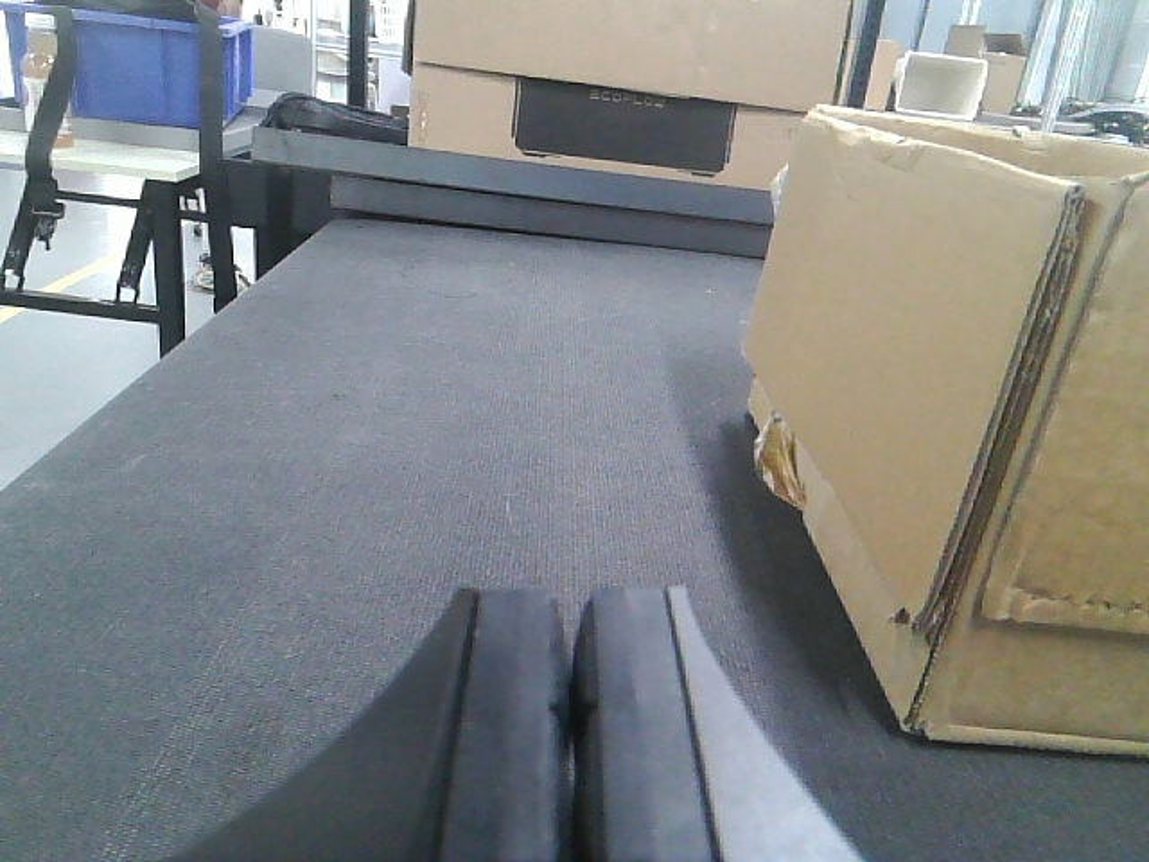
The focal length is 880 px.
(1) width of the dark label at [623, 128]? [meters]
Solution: Somewhere near 0.072 meters.
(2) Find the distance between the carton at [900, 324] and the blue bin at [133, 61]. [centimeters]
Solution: About 130.8 centimeters apart.
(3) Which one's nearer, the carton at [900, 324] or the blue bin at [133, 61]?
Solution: I'd say the carton.
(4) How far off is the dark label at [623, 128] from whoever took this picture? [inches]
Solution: Maybe 38.0 inches.
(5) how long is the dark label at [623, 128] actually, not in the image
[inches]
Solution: 9.3 inches or so.
